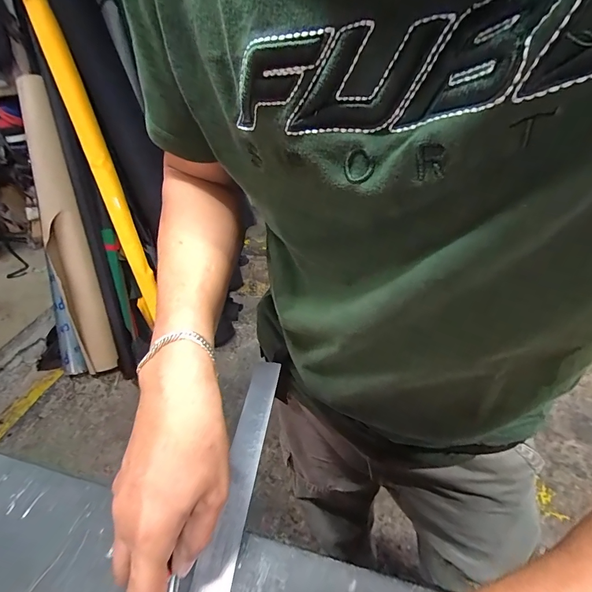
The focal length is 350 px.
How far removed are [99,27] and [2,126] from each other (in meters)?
0.723

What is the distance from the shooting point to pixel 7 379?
1.504 m

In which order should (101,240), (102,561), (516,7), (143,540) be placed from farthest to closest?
1. (101,240)
2. (102,561)
3. (143,540)
4. (516,7)

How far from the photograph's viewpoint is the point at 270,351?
481mm

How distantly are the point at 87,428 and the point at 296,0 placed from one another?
170.8 centimetres

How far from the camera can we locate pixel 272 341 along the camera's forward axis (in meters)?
0.480

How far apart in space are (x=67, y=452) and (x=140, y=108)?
1.509 metres

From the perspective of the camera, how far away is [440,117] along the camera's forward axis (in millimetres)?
153

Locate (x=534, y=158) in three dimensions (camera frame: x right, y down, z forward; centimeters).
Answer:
(9.4, -5.5, 14.8)

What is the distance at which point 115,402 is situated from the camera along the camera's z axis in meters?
1.506

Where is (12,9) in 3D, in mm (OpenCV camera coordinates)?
(-1135, -1141, 1343)

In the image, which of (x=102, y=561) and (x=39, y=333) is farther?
(x=39, y=333)

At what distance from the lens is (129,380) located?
62.72 inches

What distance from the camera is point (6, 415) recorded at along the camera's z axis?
1484 millimetres

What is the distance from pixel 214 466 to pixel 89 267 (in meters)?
1.609

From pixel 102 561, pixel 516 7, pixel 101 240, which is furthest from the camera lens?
pixel 101 240

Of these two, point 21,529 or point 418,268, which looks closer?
point 418,268

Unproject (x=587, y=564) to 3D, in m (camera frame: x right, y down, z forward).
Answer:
(0.097, 0.091, 0.120)

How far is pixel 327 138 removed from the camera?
0.586ft

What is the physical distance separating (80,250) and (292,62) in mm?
1631

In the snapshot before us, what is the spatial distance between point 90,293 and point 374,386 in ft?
5.376

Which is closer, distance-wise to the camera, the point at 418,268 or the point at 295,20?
the point at 295,20

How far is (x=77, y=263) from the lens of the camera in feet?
4.893
